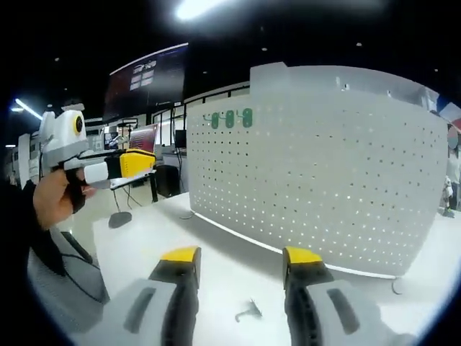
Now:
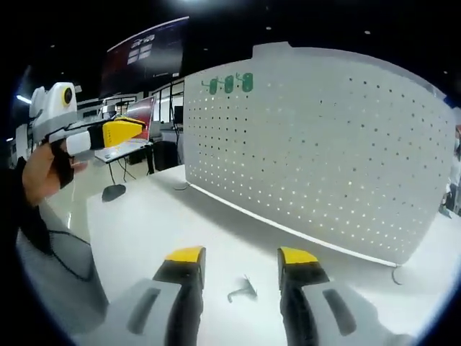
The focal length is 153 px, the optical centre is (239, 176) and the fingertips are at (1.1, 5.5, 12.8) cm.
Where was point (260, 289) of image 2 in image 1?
[265, 310]
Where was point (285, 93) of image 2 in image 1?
[284, 129]
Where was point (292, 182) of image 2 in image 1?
[292, 211]
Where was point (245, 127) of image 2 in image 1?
[247, 162]
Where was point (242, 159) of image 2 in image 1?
[244, 192]
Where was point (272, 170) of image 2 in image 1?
[273, 201]
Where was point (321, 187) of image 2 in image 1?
[320, 216]
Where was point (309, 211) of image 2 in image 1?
[308, 237]
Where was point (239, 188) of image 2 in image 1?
[243, 218]
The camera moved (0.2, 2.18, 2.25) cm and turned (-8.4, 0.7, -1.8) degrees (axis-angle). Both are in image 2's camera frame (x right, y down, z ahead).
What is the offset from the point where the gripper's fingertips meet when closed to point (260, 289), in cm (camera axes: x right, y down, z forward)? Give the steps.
In image 1: (265, 310)
Lens distortion: too large to triangulate
Depth: about 19.1 cm
Right of the camera: about 3.2 cm
Down from the camera: about 17.7 cm
Offset = (right, down, depth) - fingertips = (3.2, 17.7, 19.1) - (1.1, 5.5, 12.8) = (2.1, 12.2, 6.3) cm
Would the fingertips close on that exact spot? no
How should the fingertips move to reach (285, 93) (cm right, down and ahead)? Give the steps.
In image 1: (284, 129)
Lens distortion: too large to triangulate
Depth: about 24.2 cm
Right of the camera: about 8.5 cm
Down from the camera: about -15.4 cm
Offset = (right, down, depth) - fingertips = (8.5, -15.4, 24.2) - (1.1, 5.5, 12.8) = (7.4, -20.9, 11.4) cm
Would the fingertips close on that exact spot? no
